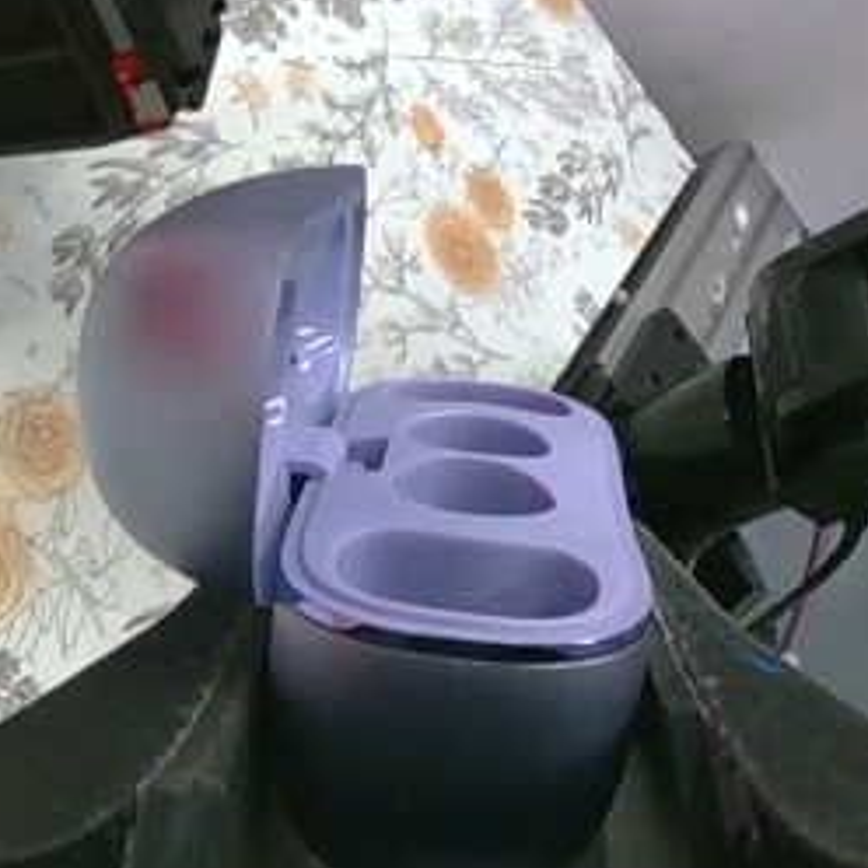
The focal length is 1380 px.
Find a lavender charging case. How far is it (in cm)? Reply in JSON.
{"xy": [435, 540], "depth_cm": 9.9}
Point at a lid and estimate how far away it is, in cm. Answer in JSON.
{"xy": [215, 337], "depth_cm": 10.5}
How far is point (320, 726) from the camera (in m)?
0.092
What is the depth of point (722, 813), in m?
0.078
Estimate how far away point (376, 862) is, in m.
0.095
